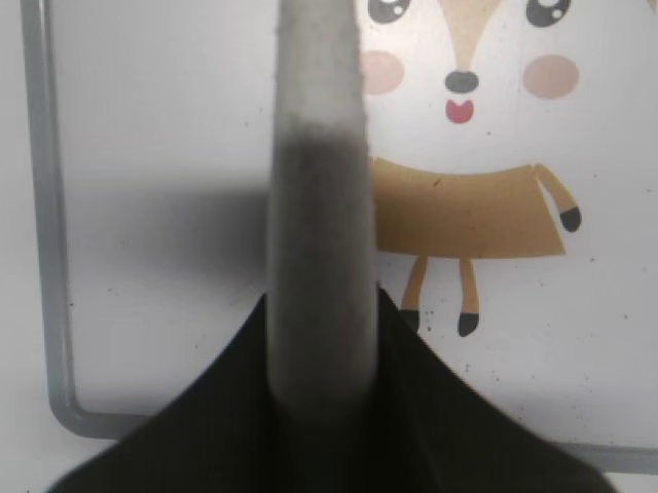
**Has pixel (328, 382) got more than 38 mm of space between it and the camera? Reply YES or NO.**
YES

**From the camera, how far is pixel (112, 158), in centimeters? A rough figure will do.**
It's roughly 14 cm from the lens.

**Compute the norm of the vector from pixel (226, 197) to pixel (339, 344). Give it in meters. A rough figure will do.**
0.06 m or so.

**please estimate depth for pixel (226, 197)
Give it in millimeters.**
The depth is 139 mm.

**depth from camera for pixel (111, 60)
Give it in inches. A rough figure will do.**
Looks like 5 in.

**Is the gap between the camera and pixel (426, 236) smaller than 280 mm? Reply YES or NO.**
YES

